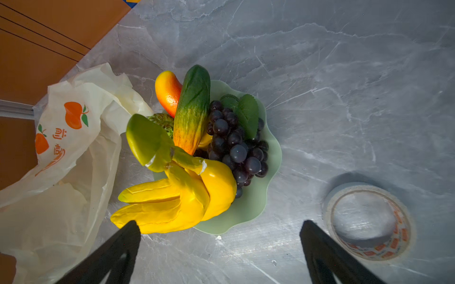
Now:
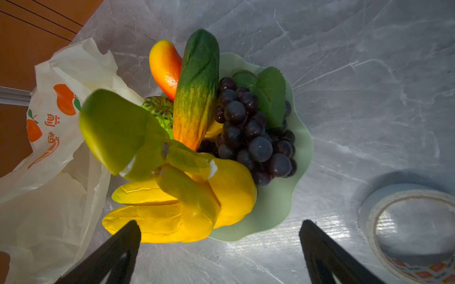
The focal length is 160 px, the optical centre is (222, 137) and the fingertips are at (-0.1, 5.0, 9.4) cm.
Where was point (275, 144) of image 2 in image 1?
[250, 151]
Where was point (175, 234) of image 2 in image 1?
[175, 221]
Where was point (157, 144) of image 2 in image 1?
[167, 148]
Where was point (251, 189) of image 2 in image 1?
[232, 182]
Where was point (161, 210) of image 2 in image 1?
[163, 205]
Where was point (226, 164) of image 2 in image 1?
[213, 163]
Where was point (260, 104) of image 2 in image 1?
[240, 121]
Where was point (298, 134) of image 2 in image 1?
[270, 143]
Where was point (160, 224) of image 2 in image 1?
[162, 215]
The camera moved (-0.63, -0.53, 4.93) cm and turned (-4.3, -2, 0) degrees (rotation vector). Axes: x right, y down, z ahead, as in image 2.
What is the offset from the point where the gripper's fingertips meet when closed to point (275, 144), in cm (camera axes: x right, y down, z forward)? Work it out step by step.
Same point in image 1: (250, 151)
Lens distortion: small
Without the rotation = (250, 151) rotated by (4.3, 2, 0) degrees = (256, 139)
Parallax in x = 256 − 275 = -19 px
Pixels from centre = 256 − 222 = 34 px
Depth = (focal length × move right − pixels from centre × move ahead) / parallax = (160 × (-0.63) − 34 × 4.93) / (-19) = (-100.8 − 167.62) / (-19) = -268.42 / (-19) = 14.1 cm
Right of the camera = (x − centre x) × depth / focal length = (275 − 222) × 14.1 / 160 = 4.7 cm
Down from the camera = (y − centre y) × depth / focal length = (144 − 137) × 14.1 / 160 = 0.6 cm
From the fingertips = (right, down, depth) − fingertips = (4.7, 0.6, 14.1) − (-0.1, 5.0, 9.4) = (4.8, -4.4, 4.7) cm
Between the fingers? no
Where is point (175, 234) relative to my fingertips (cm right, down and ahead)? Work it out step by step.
Same point in image 1: (175, 221)
Lens distortion: small
Without the rotation = (175, 221) rotated by (4.3, 2, 0) degrees = (183, 206)
Parallax in y = 206 − 234 = -28 px
Pixels from centre = 206 − 137 = 69 px
Depth = (focal length × move down − pixels from centre × move ahead) / parallax = (160 × (-0.53) − 69 × 4.93) / (-28) = (-84.8 − 340.17) / (-28) = -424.97 / (-28) = 15.2 cm
Right of the camera ≈ -4.4 cm
Down from the camera ≈ 8.6 cm
From the fingertips = (right, down, depth) − fingertips = (-4.4, 8.6, 15.2) − (-0.1, 5.0, 9.4) = (-4.3, 3.6, 5.8) cm
Between the fingers? no
